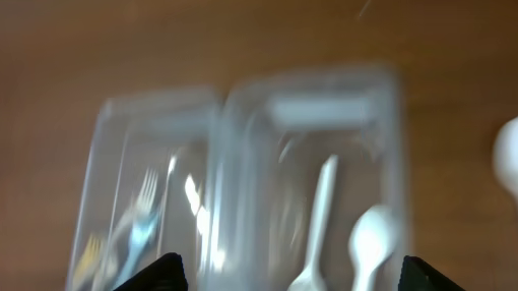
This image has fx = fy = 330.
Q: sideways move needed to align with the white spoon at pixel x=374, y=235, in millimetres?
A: Right 68 millimetres.
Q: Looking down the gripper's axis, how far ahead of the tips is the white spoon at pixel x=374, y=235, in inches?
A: Approximately 5.9 inches.
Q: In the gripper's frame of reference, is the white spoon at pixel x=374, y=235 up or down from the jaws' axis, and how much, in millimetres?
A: Down 109 millimetres.
